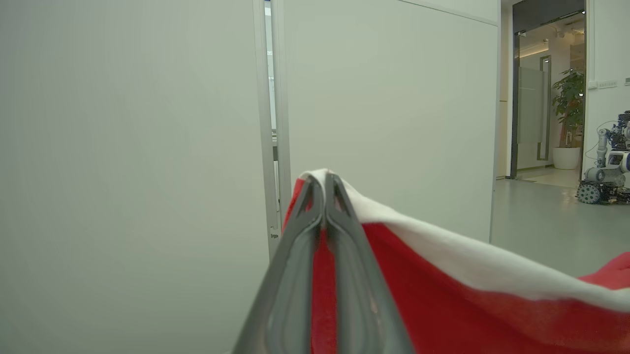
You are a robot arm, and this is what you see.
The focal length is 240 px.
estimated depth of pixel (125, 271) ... 60 centimeters.
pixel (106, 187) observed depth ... 57 centimeters.
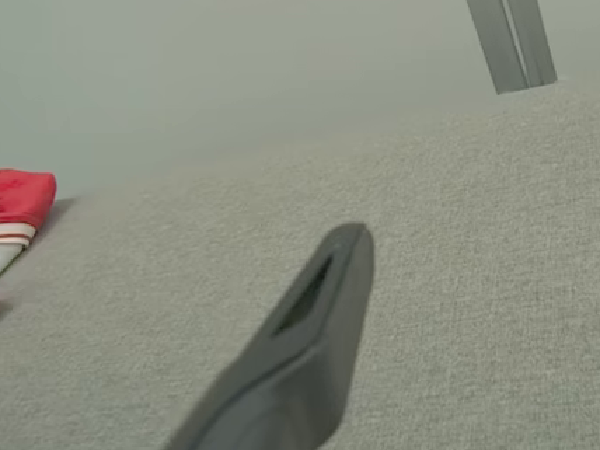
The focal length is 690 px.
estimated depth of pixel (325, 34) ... 82 centimeters.
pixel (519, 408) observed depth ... 24 centimeters.
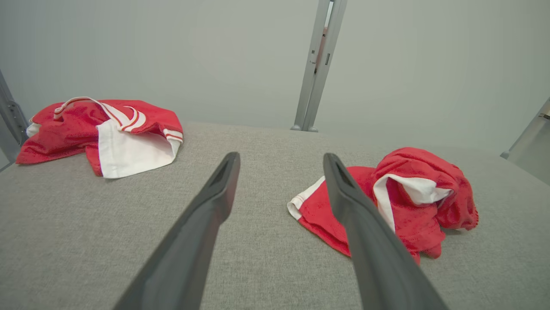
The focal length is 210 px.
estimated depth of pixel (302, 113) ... 77 centimeters.
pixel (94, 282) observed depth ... 17 centimeters.
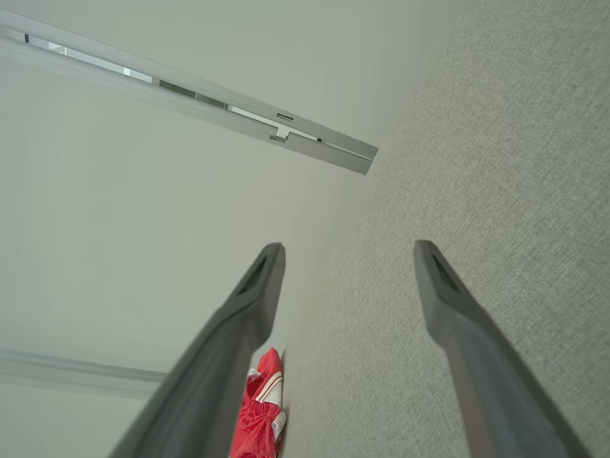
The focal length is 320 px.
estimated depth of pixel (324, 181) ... 79 centimeters.
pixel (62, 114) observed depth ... 72 centimeters.
